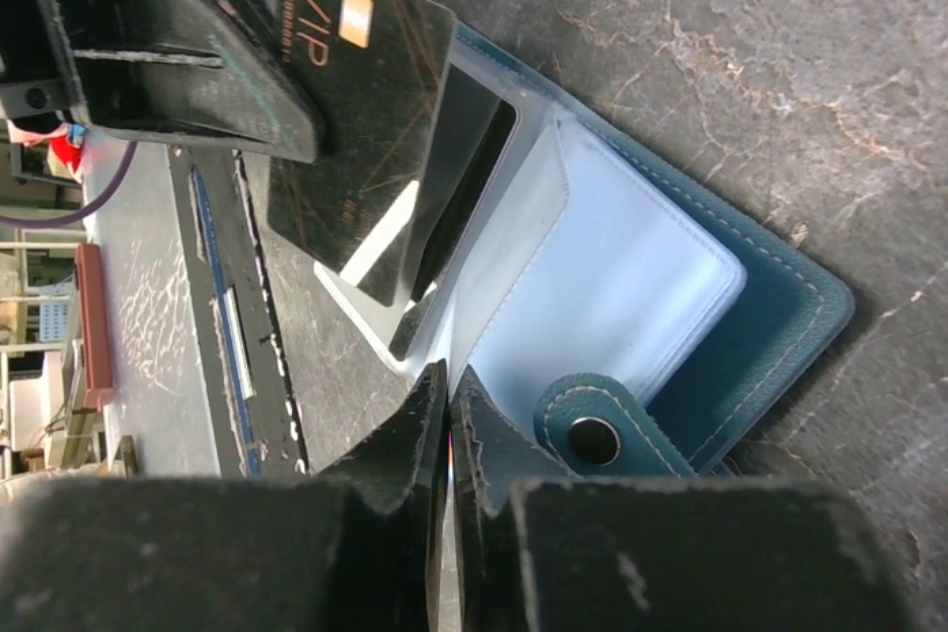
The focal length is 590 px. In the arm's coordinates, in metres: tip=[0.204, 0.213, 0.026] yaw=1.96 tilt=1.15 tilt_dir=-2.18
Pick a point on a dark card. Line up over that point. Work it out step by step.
Dark card: at (366, 34)
Going straight down, the gripper lands at: (510, 367)
Gap right in the picture ≈ -0.003 m
Gap up in the picture ≈ 0.081 m
Picture right, in the arm's axes = (cos(yaw), sin(yaw)) = (cos(1.96), sin(1.96)) = (-0.379, 0.925)
Picture up, in the arm's axes = (-sin(yaw), cos(yaw)) = (-0.925, -0.379)
Move = gap right · picture right + gap up · picture up = -0.003 · (-0.379, 0.925) + 0.081 · (-0.925, -0.379) = (-0.074, -0.033) m
Target = tip + move = (0.204, 0.213) + (-0.074, -0.033) = (0.130, 0.180) m
Distance to move = √((-0.074)² + (-0.033)²) = 0.081 m
Lined up already (within 0.02 m)? 0.081 ≥ 0.02, so no
